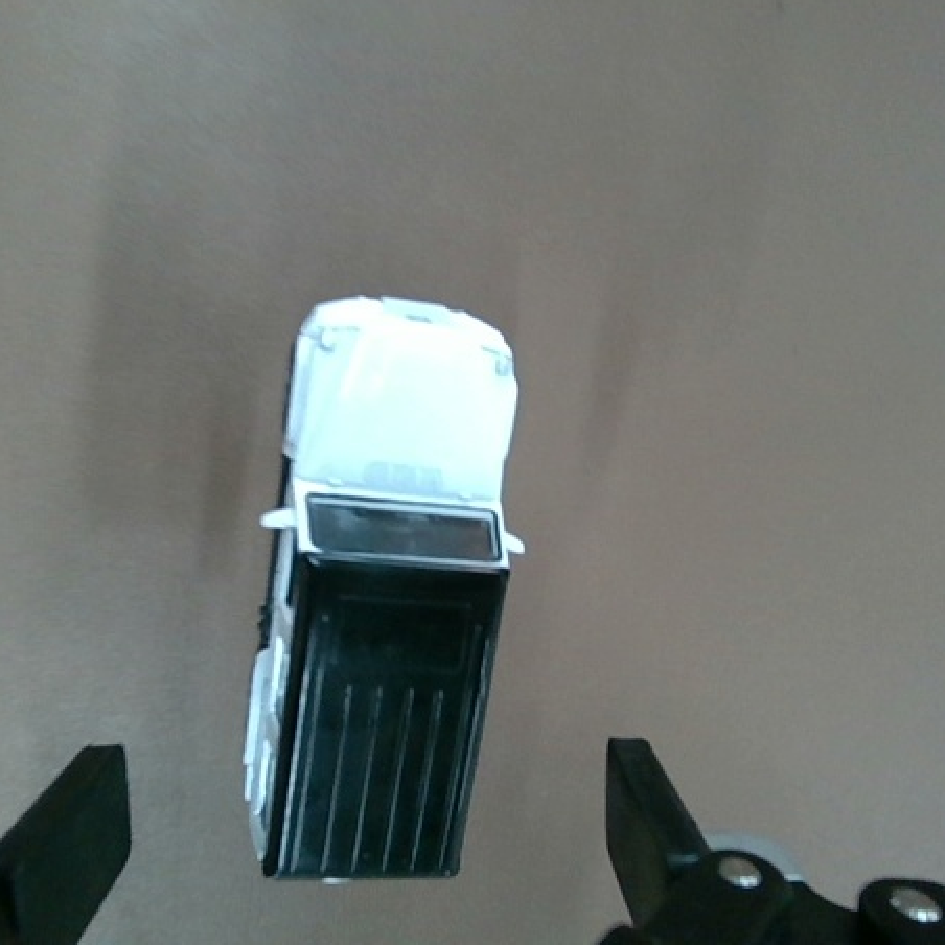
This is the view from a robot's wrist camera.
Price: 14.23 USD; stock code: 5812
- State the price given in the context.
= The price is 14.23 USD.
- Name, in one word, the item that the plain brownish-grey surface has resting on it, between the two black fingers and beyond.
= Car
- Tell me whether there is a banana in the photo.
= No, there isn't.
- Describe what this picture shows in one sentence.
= A white toy off-road vehicle with a black roof sits on a plain brownish-grey surface, with the black fingers of a gripper at the bottom corners.
- I want to know how far the jeep located at (383, 642) is from the camera. Give it in m. Digits only.
= 0.160
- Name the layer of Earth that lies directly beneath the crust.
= The mantle
